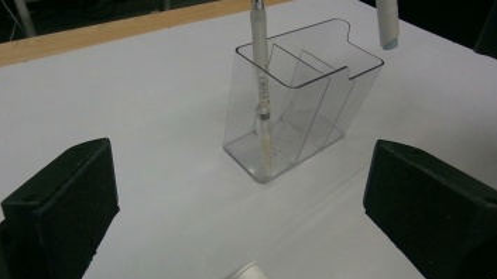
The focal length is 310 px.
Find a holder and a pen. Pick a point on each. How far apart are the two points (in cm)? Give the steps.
Holder: pixel (325, 97), depth ≈ 23.5 cm
Pen: pixel (259, 17), depth ≈ 22.0 cm
Difference in the image plane ≈ 7.6 cm
Depth difference = 23.5 - 22.0 = 1.5 cm
Total distance = sqrt(difference in the image plane^2 + depth difference^2) = sqrt(7.6^2 + 1.5^2) = 7.7 cm
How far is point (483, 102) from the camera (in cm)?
39.5
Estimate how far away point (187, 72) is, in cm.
38.6
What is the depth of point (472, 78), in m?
0.433
